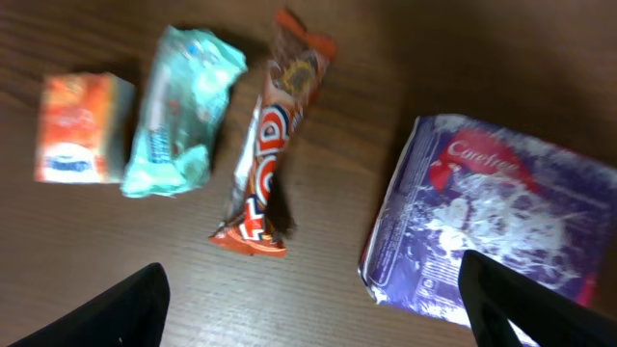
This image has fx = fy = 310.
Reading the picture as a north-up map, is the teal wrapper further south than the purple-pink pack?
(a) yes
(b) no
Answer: (b)
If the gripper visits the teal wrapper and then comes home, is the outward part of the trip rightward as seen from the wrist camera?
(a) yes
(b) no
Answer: (b)
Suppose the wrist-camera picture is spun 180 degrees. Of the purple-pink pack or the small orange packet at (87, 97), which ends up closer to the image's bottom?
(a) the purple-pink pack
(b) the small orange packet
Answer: (b)
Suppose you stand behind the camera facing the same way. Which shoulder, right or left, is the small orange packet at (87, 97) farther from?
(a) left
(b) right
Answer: (b)
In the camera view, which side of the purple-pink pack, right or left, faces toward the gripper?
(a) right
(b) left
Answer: (b)
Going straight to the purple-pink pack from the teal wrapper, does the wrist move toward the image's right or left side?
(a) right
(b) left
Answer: (a)
